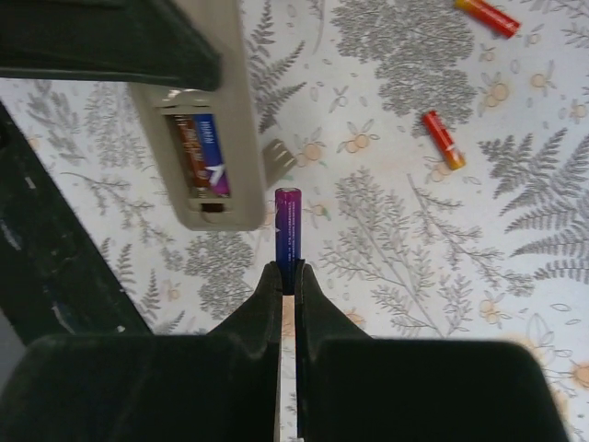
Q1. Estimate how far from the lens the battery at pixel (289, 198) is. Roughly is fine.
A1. Approximately 14 centimeters

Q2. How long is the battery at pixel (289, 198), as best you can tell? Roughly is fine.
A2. Approximately 4 centimeters

